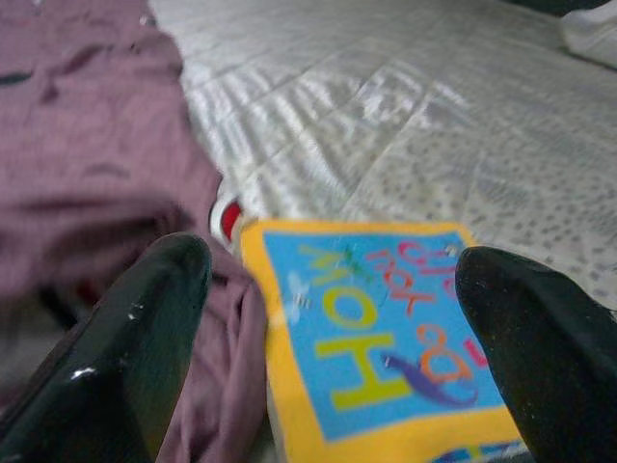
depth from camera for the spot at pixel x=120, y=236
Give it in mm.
Roughly 160 mm.
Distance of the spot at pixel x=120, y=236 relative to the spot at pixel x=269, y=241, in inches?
Roughly 4.1 in.
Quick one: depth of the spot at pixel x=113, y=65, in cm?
Roughly 51.5 cm.
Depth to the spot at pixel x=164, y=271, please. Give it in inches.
Roughly 3.0 in.
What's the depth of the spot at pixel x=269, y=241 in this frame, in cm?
Roughly 24.9 cm.
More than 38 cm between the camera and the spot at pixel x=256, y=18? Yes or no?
Yes.
